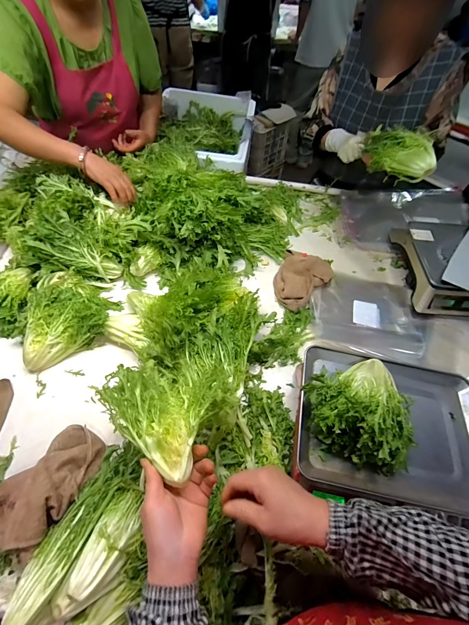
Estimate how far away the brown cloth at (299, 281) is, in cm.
76.3
